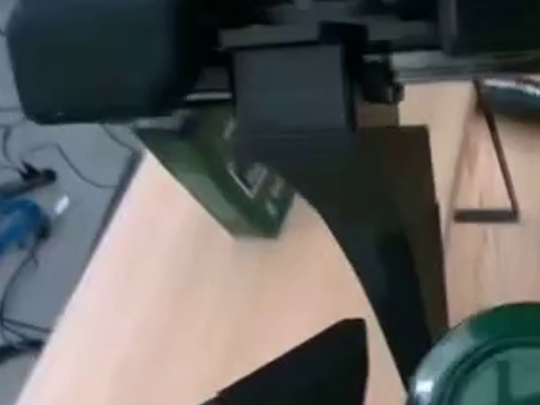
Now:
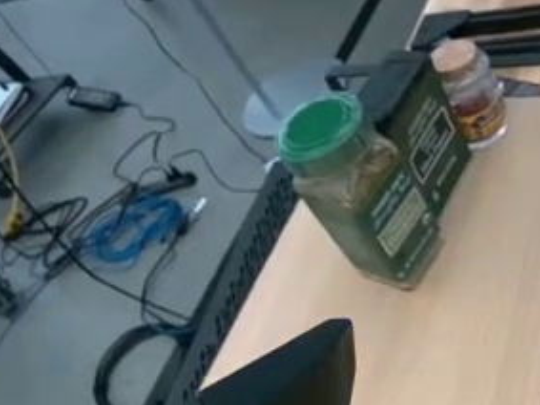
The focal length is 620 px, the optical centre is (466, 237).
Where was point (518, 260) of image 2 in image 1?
hidden
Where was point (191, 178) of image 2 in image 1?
[50, 175]
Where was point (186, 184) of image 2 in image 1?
[44, 182]
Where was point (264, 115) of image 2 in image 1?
hidden
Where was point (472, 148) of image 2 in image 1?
hidden
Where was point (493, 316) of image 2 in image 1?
hidden
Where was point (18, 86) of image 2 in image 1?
out of view
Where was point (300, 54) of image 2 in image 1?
hidden
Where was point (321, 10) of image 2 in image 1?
out of view
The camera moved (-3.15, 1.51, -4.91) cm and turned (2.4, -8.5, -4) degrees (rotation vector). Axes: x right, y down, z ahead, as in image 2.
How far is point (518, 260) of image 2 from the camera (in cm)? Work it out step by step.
In image 1: hidden, so can't triangulate
Estimated depth ≈ 33.9 cm
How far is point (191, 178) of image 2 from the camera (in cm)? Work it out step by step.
In image 1: (50, 175)
Lens distortion: too large to triangulate
Estimated depth ≈ 205.8 cm
